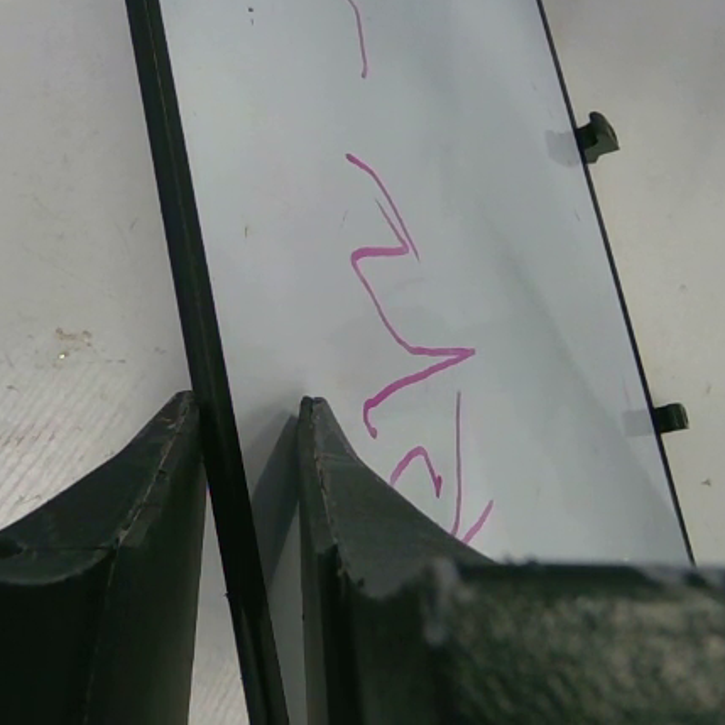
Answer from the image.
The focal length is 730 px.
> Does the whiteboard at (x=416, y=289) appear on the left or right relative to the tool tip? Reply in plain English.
Compared with the jaws, the whiteboard at (x=416, y=289) is off to the right.
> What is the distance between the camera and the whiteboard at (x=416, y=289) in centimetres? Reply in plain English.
The distance from the camera to the whiteboard at (x=416, y=289) is 20.1 cm.
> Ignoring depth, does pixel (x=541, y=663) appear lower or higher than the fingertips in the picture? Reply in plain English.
Pixel (x=541, y=663) is lower in the picture.
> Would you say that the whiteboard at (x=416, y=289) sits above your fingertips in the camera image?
Yes.
